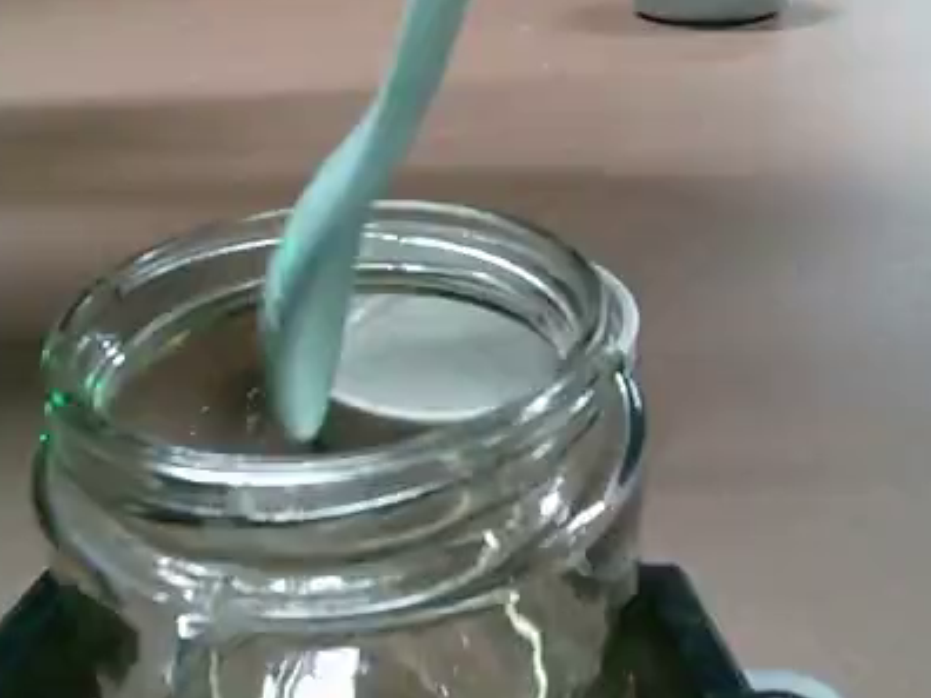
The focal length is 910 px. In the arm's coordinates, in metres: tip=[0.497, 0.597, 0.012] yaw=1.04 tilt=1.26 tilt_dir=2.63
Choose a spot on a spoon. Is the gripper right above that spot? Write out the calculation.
Spoon: at (309, 280)
Going straight down, the gripper lands at: (374, 622)
Gap right in the picture ≈ -0.008 m
Gap up in the picture ≈ 0.025 m
Picture right, in the arm's axes = (cos(yaw), sin(yaw)) = (cos(1.04), sin(1.04)) = (0.506, 0.862)
Picture up, in the arm's axes = (-sin(yaw), cos(yaw)) = (-0.862, 0.506)
Move = gap right · picture right + gap up · picture up = -0.008 · (0.506, 0.862) + 0.025 · (-0.862, 0.506) = (-0.026, 0.006) m
Goal = tip + move = (0.497, 0.597) + (-0.026, 0.006) = (0.471, 0.603) m
Length of the move = √((-0.026)² + 0.006²) = 0.027 m
Lined up (within 0.02 m)? 0.027 ≥ 0.02, so no
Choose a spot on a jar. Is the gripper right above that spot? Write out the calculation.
Jar: at (372, 614)
Going straight down, the gripper lands at: (374, 622)
Gap right in the picture ≈ 0.004 m
Gap up in the picture ≈ -0.032 m
Picture right, in the arm's axes = (cos(yaw), sin(yaw)) = (cos(1.04), sin(1.04)) = (0.506, 0.862)
Picture up, in the arm's axes = (-sin(yaw), cos(yaw)) = (-0.862, 0.506)
Move = gap right · picture right + gap up · picture up = 0.004 · (0.506, 0.862) + (-0.032) · (-0.862, 0.506) = (0.030, -0.013) m
Goal = tip + move = (0.497, 0.597) + (0.030, -0.013) = (0.527, 0.584) m
Length of the move = √(0.030² + (-0.013)²) = 0.033 m
Lined up (within 0.02 m)? 0.033 ≥ 0.02, so no
